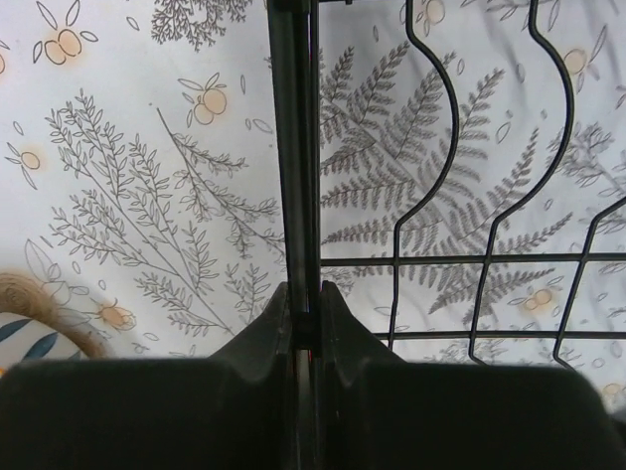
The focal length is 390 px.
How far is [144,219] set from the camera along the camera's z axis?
18.7 cm

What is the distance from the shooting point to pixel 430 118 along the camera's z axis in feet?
0.517

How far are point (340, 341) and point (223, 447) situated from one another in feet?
0.189

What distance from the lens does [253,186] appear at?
17.6cm

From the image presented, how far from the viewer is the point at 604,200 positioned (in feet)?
0.547

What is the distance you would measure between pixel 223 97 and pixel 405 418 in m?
0.154

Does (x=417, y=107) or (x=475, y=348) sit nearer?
(x=417, y=107)

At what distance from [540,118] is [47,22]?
7.80 inches

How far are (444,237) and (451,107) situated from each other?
58 mm

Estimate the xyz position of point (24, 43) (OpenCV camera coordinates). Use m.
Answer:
(-0.116, -0.077, 0.156)

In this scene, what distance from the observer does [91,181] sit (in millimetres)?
180

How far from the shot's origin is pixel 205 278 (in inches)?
7.85

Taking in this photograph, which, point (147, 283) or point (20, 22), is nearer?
point (20, 22)

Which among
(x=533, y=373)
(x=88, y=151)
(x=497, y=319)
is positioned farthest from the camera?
(x=497, y=319)

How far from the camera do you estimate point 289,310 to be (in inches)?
4.35

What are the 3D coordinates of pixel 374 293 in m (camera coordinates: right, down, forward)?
(0.031, 0.029, 0.196)

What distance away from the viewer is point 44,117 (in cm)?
16.9

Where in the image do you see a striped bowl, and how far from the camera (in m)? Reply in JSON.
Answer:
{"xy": [22, 337], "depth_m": 0.184}
